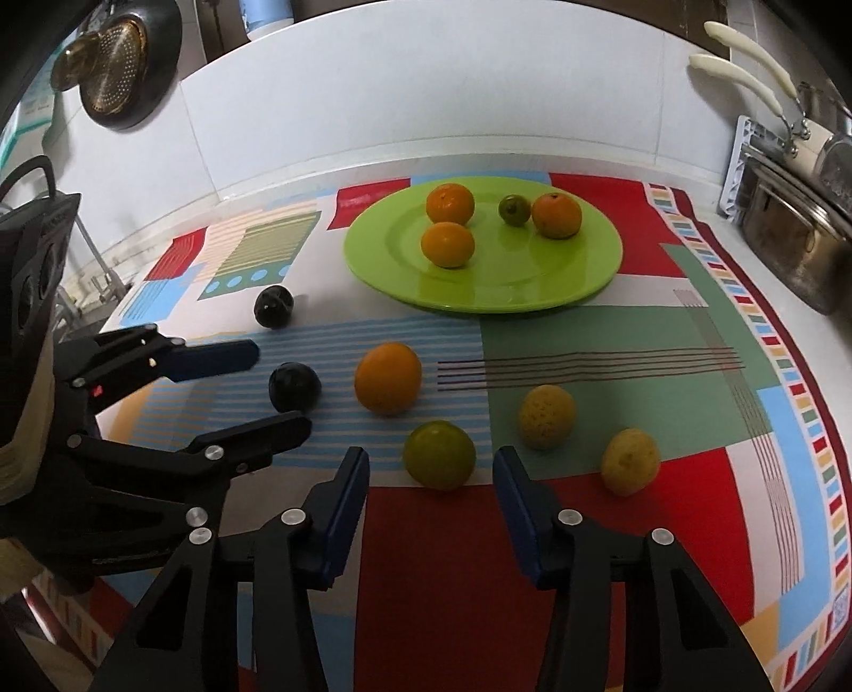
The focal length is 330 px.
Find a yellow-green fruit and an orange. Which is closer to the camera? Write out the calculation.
Yellow-green fruit: pixel (631, 457), depth ≈ 10.5 cm
Orange: pixel (388, 373), depth ≈ 14.3 cm
Compare the depths: 10.5 < 14.3
Answer: yellow-green fruit
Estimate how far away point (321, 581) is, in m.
0.061
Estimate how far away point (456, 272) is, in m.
0.219
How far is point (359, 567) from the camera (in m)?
0.113
